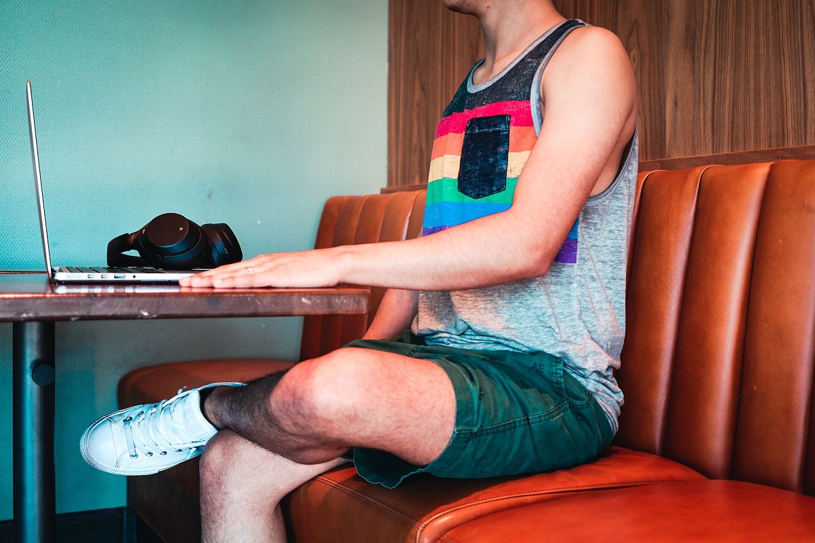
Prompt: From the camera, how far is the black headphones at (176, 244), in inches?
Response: 60.9

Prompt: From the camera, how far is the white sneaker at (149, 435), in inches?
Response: 56.5

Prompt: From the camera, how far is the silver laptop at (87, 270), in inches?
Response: 55.1

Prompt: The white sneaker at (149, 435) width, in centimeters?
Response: 8.7

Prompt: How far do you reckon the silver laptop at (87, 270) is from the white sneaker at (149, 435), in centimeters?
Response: 22.4

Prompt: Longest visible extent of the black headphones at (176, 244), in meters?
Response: 0.182

